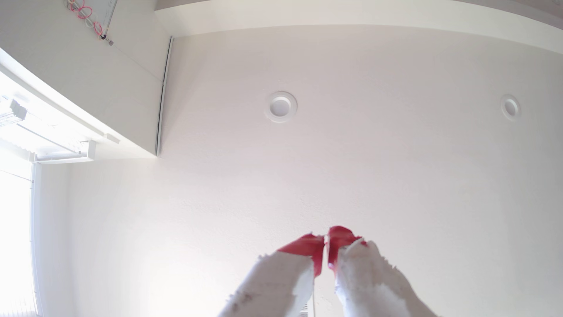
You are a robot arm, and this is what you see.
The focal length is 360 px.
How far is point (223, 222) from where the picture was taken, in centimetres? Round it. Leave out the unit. 202
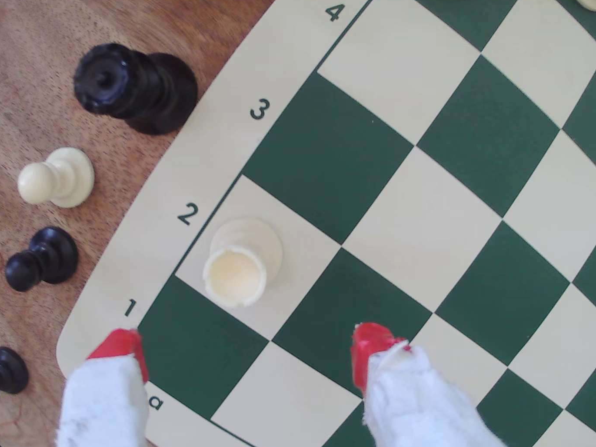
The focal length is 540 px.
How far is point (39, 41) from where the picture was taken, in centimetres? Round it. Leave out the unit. 15
